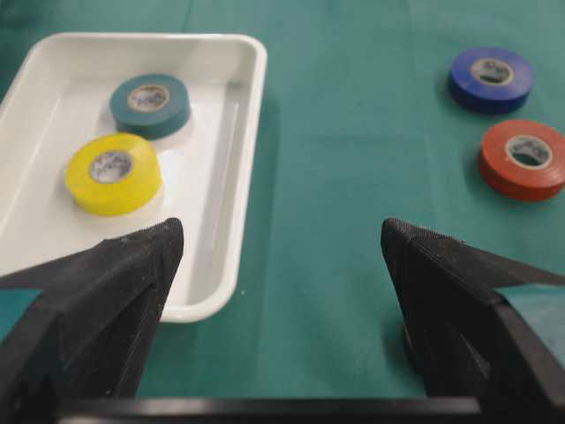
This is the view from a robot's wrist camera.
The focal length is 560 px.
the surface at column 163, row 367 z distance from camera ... 0.383 m
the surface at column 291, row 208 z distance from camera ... 0.461 m
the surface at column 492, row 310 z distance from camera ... 0.099 m
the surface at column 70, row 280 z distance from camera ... 0.106 m
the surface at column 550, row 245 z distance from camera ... 0.430 m
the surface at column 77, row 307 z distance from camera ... 0.095 m
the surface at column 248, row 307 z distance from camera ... 0.408 m
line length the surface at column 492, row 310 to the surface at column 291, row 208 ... 0.363 m
